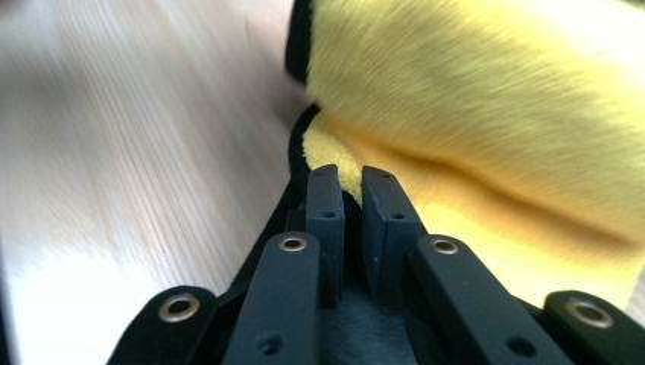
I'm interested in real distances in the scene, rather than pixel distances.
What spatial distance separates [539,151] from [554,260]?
4.8 cm

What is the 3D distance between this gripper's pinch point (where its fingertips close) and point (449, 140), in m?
0.049

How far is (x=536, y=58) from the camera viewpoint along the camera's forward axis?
0.103m

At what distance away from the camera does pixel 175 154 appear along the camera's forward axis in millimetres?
153

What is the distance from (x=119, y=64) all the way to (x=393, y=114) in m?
0.154

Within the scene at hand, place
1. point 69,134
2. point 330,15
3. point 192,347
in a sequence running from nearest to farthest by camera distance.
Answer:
point 192,347, point 330,15, point 69,134

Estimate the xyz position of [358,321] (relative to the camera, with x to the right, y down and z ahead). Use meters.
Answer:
(0.010, 0.039, 0.092)

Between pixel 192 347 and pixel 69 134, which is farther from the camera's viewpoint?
pixel 69 134

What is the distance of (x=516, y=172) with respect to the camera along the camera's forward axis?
126 millimetres

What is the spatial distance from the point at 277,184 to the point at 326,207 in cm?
7.1

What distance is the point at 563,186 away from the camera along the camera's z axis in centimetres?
12.3

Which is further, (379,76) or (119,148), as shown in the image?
(119,148)

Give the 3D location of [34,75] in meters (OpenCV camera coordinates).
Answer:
(-0.146, -0.054, 0.167)

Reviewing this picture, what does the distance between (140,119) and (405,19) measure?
0.130 m

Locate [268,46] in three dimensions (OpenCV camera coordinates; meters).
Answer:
(-0.035, -0.089, 0.217)

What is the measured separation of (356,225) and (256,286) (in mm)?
56

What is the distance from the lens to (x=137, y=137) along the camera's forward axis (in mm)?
155

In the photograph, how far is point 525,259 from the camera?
131 millimetres

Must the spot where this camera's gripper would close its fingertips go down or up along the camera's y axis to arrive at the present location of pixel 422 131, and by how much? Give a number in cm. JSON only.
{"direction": "up", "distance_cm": 2.6}

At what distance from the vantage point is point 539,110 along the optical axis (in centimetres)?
11.0

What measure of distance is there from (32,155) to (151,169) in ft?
0.158

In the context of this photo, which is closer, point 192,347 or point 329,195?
point 192,347

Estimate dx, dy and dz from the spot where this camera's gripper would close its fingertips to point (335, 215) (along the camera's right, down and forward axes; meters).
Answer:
(-0.006, 0.002, -0.031)

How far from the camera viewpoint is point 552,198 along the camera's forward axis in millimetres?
129

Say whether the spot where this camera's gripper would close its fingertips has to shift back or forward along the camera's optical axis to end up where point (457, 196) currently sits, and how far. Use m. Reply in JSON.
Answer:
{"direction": "forward", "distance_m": 0.028}

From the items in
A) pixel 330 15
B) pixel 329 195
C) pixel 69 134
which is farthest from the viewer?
pixel 69 134

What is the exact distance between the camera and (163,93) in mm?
173
